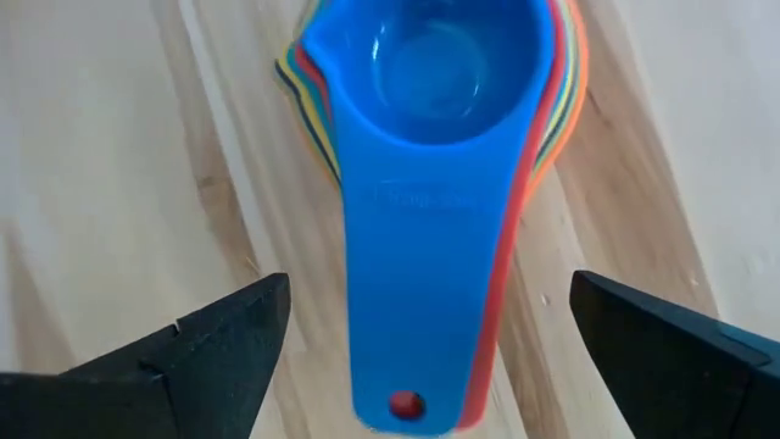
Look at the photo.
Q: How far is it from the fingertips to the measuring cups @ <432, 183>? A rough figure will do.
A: 3 cm.
